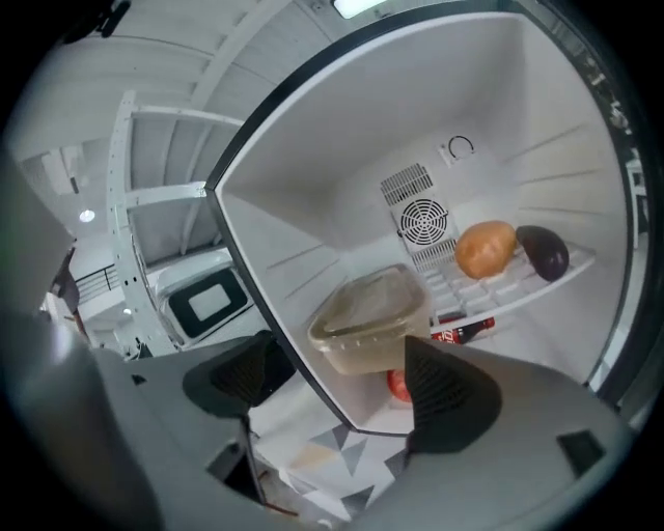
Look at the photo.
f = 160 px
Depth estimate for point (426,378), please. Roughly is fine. Maybe 2 in.
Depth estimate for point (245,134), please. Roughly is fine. Maybe 4 in.
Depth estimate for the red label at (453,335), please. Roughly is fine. Maybe 9 in.
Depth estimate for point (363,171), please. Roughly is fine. Maybe 10 in.
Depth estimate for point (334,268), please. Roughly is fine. Maybe 11 in.
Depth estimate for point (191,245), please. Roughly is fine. Maybe 26 in.
